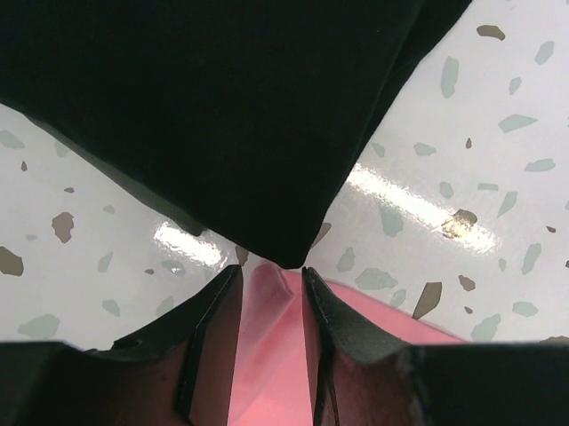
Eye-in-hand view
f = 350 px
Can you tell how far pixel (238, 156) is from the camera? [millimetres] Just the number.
138
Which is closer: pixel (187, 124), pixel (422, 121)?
pixel (187, 124)
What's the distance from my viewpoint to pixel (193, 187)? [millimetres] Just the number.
141
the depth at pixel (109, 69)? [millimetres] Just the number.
141
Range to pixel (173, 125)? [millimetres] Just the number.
139
